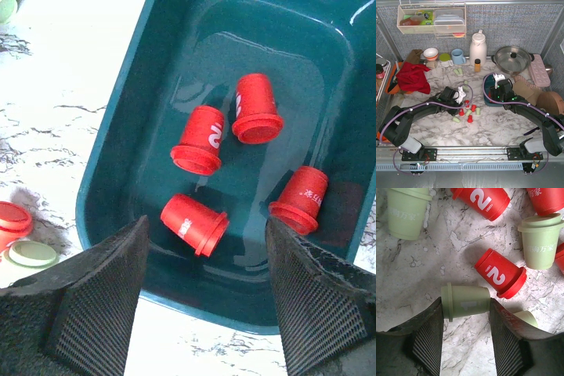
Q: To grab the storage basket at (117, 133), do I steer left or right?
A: Left, that's it.
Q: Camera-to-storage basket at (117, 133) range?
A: Around 191 mm.
